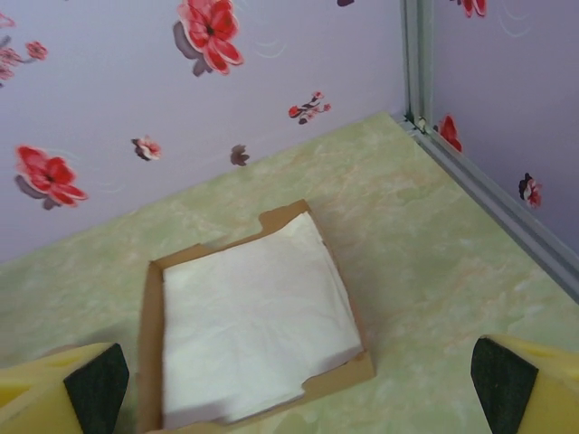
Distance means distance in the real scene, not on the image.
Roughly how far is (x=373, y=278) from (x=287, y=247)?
0.356 ft

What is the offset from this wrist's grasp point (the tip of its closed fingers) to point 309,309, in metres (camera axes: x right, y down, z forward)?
(0.017, 0.058, 0.270)

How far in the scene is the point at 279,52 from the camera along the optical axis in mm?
506

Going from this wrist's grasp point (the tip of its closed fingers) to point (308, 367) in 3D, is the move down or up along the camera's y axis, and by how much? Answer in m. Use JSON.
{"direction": "down", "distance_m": 0.103}

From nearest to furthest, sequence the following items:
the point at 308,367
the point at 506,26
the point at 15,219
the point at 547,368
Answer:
the point at 547,368 → the point at 308,367 → the point at 506,26 → the point at 15,219

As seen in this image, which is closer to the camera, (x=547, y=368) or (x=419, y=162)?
(x=547, y=368)

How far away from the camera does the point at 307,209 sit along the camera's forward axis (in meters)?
0.439

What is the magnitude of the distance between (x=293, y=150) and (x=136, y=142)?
25.1 centimetres

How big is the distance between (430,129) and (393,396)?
440 millimetres

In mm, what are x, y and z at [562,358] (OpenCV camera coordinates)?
(58, 30, 74)

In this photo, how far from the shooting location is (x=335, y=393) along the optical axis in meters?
0.324

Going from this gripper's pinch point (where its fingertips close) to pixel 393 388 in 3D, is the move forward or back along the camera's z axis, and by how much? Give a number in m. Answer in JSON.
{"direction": "forward", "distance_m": 0.221}

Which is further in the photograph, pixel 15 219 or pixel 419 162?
pixel 15 219

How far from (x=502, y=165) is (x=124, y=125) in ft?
1.758

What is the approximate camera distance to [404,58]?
1.809 ft

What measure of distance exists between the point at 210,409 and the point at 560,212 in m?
0.428

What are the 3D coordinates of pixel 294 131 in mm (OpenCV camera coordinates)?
(4, -145, 596)

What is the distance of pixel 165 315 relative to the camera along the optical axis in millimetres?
409

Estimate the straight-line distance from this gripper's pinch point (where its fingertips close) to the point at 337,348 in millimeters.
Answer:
252

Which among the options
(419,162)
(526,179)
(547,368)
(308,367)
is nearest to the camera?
(547,368)

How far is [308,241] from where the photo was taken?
0.425 meters

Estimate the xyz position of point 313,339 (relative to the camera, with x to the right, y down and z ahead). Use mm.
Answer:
(21, 118, 341)

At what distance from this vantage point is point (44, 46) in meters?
0.432

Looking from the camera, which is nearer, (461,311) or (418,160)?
(461,311)

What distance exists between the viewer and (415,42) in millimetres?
519

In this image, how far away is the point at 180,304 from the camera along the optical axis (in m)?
0.414

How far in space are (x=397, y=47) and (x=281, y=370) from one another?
492mm
